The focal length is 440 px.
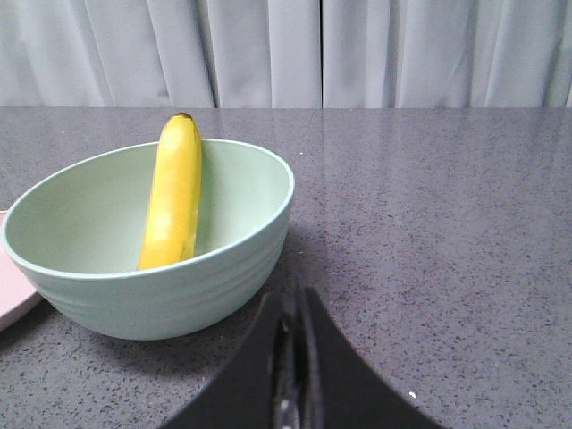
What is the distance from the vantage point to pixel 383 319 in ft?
1.085

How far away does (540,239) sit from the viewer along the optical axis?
0.409 metres

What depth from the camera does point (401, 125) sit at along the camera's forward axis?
684 millimetres

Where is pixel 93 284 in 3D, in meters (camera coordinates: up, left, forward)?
(-0.043, 0.101, 0.236)

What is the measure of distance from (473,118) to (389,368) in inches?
20.55

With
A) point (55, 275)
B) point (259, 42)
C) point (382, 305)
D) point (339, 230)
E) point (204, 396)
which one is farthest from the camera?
point (259, 42)

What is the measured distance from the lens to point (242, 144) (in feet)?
1.272

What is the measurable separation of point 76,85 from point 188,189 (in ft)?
2.029

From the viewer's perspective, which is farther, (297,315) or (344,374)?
(297,315)

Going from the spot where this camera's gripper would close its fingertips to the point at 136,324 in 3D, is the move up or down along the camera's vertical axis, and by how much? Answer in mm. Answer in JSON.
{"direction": "down", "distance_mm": 40}

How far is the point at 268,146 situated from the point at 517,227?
0.344m

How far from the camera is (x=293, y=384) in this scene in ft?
0.321

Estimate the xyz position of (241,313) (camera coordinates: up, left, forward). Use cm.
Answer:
(-8.5, 3.2, 34.5)

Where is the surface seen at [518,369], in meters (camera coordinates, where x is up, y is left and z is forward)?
(-0.107, -0.152, 0.286)

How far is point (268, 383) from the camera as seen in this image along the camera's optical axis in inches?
2.86

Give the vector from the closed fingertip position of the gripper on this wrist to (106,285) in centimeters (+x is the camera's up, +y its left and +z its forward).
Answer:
(-1.1, 9.7, 11.9)

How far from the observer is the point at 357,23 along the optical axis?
70.1 cm

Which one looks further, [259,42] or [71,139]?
[259,42]

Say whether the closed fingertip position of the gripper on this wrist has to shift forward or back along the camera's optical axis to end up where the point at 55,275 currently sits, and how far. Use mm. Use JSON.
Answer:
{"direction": "forward", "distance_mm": 121}

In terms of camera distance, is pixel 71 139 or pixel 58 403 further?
pixel 71 139

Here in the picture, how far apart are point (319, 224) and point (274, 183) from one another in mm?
108

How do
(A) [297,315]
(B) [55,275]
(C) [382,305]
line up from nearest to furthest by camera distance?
(A) [297,315], (B) [55,275], (C) [382,305]

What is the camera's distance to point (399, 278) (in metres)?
0.371

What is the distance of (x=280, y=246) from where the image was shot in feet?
1.035

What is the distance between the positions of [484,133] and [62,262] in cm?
56.6

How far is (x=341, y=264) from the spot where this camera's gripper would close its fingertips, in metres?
0.281

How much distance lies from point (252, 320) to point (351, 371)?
271 millimetres
